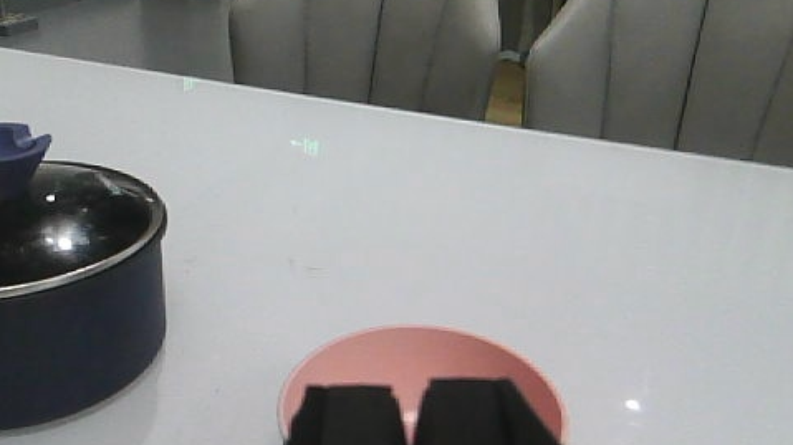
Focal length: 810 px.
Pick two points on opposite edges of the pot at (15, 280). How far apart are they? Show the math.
Physical span ≈ 16.6 cm
Edge pixels: (15, 124), (15, 425)
Span in the image = 425 - 124 = 301 px
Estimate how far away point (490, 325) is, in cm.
55.5
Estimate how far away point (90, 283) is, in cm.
41.7
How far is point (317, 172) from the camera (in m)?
0.793
